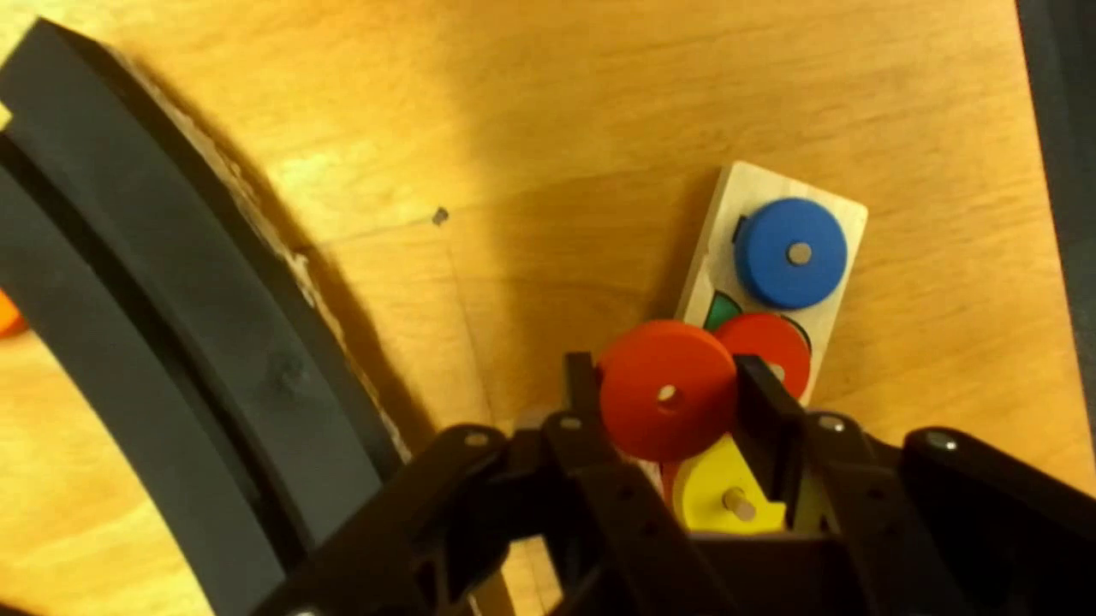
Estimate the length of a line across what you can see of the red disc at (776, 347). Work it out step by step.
True size ≈ 3.2 cm
Edge pixels: (733, 317), (810, 370)
Size in pixels = √((810 - 733)² + (370 - 317)²) = 93 px
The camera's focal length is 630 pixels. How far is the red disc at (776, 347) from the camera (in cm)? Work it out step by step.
Depth = focal length · true size / size in pixels = 630 · 3.2 / 93 = 21.7 cm
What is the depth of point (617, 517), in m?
0.091
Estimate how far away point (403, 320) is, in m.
0.220
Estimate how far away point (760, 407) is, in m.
0.147
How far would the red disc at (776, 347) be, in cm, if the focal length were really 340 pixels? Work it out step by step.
Depth = focal length · true size / size in pixels = 340 · 3.2 / 93 = 11.7 cm
